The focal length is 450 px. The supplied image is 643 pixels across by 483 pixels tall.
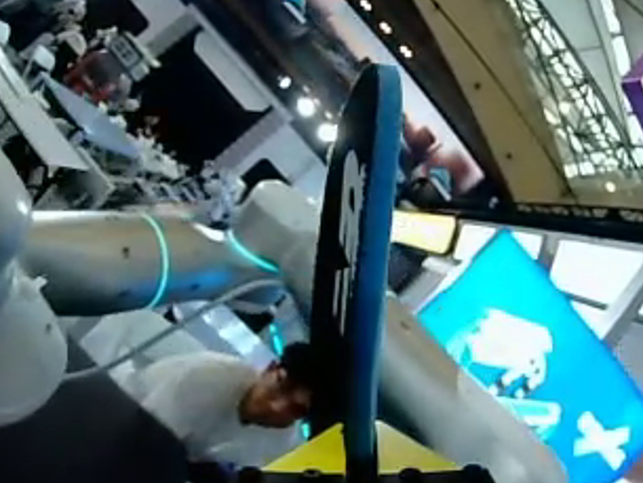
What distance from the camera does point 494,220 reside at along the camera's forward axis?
5.511 metres

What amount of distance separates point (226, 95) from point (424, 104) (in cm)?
300.3

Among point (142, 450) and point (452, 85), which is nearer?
point (142, 450)

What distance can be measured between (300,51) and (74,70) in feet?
10.953

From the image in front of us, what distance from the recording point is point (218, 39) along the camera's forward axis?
6.191 m

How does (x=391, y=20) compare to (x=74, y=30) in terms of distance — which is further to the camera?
(x=391, y=20)

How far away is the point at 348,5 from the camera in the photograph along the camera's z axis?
6371mm

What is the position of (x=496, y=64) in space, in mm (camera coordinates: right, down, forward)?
(2364, -2478, 5489)

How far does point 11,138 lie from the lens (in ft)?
7.665

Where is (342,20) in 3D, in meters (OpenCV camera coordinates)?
(0.262, -3.455, 6.363)

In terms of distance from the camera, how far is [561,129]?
17.801ft

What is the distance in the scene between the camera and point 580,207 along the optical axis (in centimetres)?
497.1

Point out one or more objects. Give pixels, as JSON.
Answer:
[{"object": "insole", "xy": [361, 266]}]

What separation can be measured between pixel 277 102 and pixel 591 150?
178.90 inches

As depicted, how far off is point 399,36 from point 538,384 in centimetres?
612.3

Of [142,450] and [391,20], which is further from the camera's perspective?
[391,20]

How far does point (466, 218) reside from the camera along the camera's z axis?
5.945m

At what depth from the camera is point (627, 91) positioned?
1.583m
